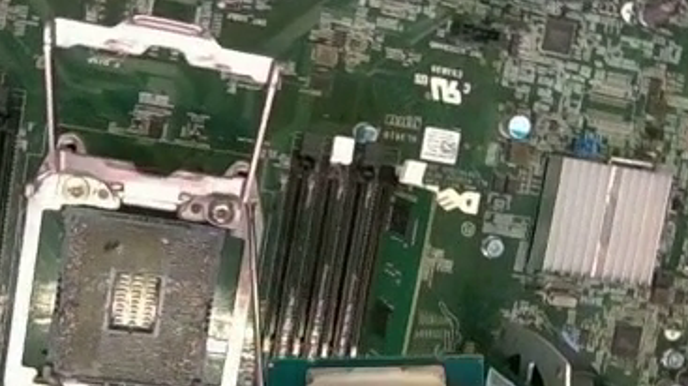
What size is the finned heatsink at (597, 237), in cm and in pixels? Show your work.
Physical span ≈ 4.2 cm
Edges: (589, 278), (612, 164)
Apparent span = √((612 − 589)² + (278 − 164)²) = 116 px
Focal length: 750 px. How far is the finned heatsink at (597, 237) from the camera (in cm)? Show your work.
Depth = focal length × physical span / apparent span = 750 × 4.2 / 116 = 27.2 cm
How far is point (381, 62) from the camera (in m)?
0.253
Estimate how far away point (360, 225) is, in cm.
25.4
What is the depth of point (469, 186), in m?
0.264
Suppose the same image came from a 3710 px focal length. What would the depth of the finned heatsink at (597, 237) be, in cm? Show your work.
Depth = focal length × physical span / apparent span = 3710 × 4.2 / 116 = 134.3 cm
